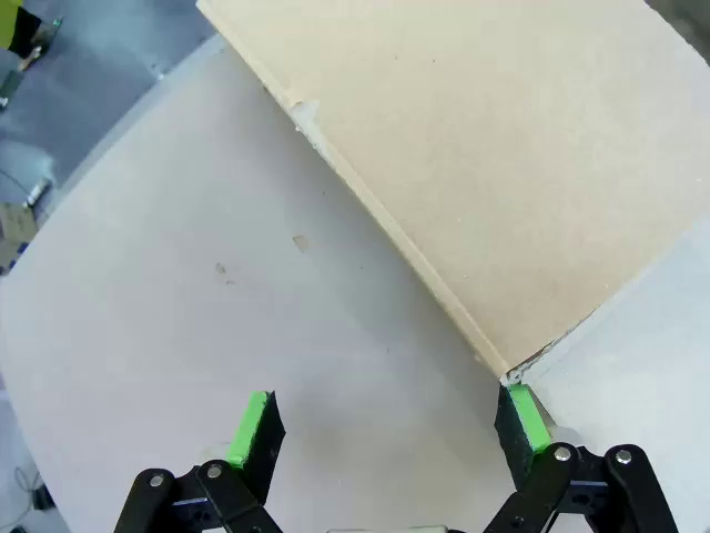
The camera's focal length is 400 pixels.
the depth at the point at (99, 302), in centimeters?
28.9 centimeters.

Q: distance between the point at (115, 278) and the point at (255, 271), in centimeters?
13.1 centimeters.

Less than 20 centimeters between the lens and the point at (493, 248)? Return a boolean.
True

